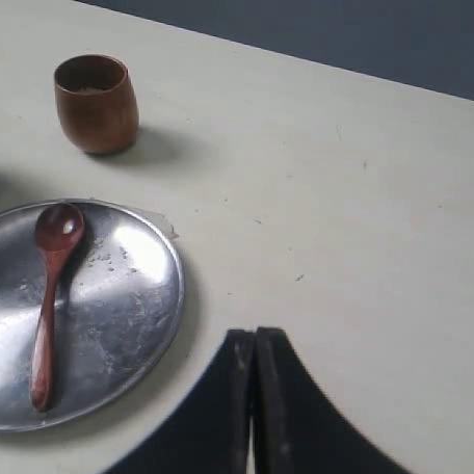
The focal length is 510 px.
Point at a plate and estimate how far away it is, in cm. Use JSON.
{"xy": [121, 293], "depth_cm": 40.0}
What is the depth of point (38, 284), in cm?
40.1
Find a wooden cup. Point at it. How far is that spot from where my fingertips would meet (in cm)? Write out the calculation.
Where the fingertips would meet: pixel (256, 364), depth ~ 12.0 cm
Wooden cup: pixel (96, 99), depth ~ 45.3 cm
Forward = object depth - fingertip depth = 45.3 - 12.0 = 33.3 cm
Right of the fingertips ~ -14.3 cm
Down from the fingertips ~ -14.6 cm
Straight-line distance = sqrt(forward**2 + right**2 + down**2) = sqrt(33.3**2 + (-14.3)**2 + (-14.6)**2) = 39.1 cm
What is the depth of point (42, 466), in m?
0.316
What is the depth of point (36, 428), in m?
0.321
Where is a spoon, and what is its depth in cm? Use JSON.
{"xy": [60, 224], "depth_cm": 43.0}
